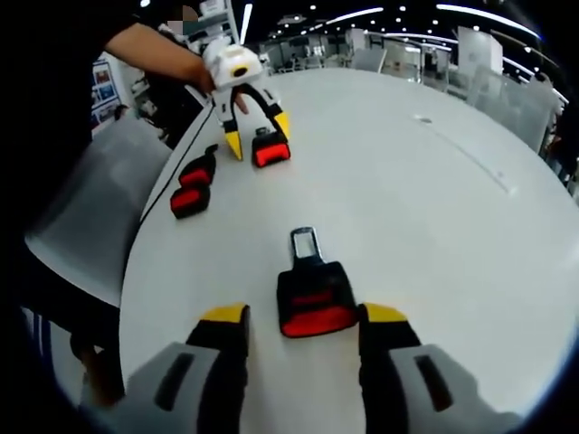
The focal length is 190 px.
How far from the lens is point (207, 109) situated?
74.1cm

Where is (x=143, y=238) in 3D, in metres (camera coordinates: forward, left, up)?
(0.212, 0.223, -0.025)

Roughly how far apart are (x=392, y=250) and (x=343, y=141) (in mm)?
203

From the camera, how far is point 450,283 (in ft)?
0.381

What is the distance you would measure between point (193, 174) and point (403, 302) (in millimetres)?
286

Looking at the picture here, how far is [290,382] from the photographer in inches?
3.74

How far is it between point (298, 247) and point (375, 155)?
0.183 m

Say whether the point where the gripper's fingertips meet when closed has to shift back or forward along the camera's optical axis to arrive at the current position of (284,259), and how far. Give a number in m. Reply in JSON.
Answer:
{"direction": "forward", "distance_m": 0.036}

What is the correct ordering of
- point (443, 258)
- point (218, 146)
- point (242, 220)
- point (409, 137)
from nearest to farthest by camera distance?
point (443, 258)
point (242, 220)
point (409, 137)
point (218, 146)

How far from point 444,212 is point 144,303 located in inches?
13.57

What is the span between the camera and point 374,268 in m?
0.142

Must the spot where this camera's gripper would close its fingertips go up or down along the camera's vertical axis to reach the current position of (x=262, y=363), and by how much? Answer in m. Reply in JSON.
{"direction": "down", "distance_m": 0.039}

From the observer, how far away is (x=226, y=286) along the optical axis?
0.152 metres

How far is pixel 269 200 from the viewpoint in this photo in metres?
0.215

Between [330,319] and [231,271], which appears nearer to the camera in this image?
[330,319]

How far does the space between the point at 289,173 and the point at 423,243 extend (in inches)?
7.07

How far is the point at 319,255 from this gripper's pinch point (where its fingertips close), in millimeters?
44

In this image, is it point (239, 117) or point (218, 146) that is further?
point (239, 117)

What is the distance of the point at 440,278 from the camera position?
4.81 inches

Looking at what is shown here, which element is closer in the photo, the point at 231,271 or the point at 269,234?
the point at 231,271

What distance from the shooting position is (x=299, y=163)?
254mm

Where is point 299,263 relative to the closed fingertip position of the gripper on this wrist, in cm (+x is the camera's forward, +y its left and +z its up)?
(1.1, 0.1, 3.1)

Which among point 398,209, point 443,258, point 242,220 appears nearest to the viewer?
point 443,258

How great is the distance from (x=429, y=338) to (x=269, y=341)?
12.0 cm

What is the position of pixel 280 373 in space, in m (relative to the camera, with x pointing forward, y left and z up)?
(0.100, 0.010, -0.105)

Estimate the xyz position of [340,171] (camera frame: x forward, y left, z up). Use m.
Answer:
(0.230, -0.056, 0.063)

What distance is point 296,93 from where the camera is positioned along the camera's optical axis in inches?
22.69
